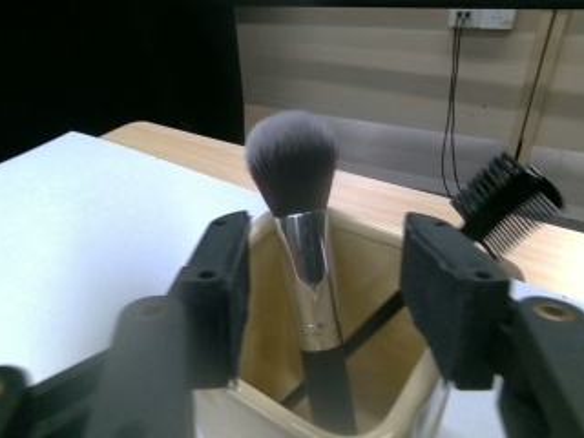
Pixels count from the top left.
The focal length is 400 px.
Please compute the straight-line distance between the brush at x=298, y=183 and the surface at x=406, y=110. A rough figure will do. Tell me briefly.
136 centimetres or so.
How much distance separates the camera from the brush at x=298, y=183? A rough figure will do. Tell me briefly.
About 14 centimetres.
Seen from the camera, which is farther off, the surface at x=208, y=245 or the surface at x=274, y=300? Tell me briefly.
That's the surface at x=274, y=300.
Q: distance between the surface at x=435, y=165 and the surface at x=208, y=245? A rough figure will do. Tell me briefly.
149 centimetres or so.
